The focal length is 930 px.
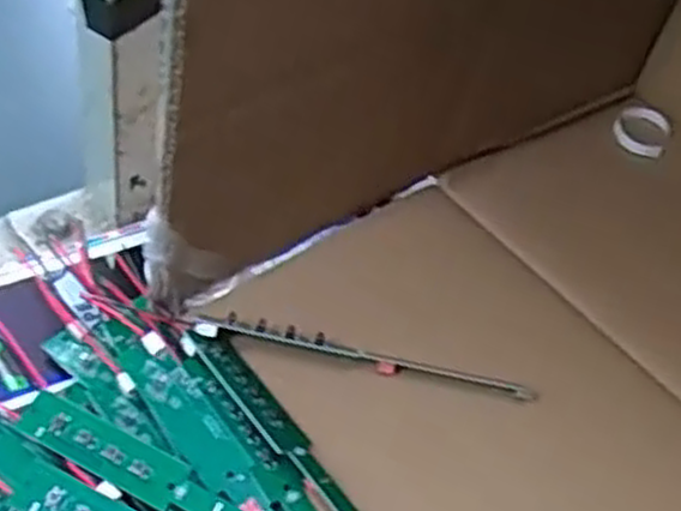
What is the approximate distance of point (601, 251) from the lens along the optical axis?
481 millimetres

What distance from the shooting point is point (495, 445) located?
38.0 centimetres

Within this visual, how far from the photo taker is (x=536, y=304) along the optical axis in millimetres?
452

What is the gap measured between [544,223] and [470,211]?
38mm

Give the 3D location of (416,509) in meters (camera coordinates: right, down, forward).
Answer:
(0.028, 0.096, 0.356)

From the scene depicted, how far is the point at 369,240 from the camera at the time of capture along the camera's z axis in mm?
457

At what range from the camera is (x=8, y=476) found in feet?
1.11

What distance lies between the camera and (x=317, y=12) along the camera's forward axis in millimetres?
331

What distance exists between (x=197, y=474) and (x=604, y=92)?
0.36 metres

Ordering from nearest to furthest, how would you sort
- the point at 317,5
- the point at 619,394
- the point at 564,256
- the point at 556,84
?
the point at 317,5 → the point at 619,394 → the point at 564,256 → the point at 556,84

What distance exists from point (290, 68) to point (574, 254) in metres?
0.20

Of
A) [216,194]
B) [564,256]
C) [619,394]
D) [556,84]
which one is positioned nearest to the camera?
[216,194]

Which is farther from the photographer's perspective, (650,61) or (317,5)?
(650,61)

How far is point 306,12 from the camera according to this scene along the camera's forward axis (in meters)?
0.33

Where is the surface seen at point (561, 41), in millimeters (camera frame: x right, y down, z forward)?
(116, -113, 501)

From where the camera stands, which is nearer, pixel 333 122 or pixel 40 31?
pixel 333 122

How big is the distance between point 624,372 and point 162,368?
0.21 m

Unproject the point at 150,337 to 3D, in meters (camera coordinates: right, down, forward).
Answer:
(-0.076, 0.033, 0.368)

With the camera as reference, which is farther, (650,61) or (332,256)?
(650,61)

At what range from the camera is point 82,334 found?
0.38 m

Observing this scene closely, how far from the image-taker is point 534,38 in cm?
47.8

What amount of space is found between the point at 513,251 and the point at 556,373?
7.5 cm

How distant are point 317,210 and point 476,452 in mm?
134
